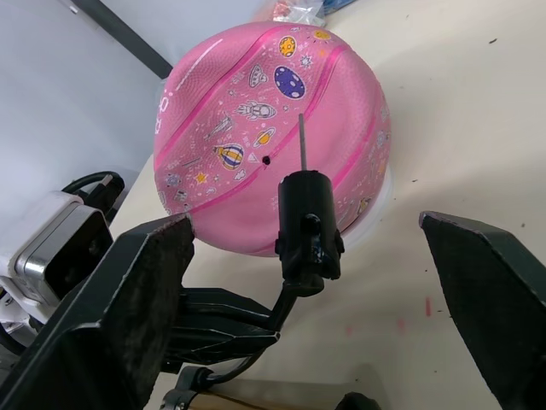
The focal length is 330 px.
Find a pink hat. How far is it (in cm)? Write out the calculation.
Pixel: (237, 91)
Endpoints: (155, 138), (390, 138)
Apparent size = 390 - 155 = 235 px
Real size ~ 16.0 cm
Distance = focal length * real size / apparent size = 330 * 16.0 / 235 = 22.5 cm
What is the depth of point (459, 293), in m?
0.083
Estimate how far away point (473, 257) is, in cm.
7.5
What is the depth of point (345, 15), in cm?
49.6
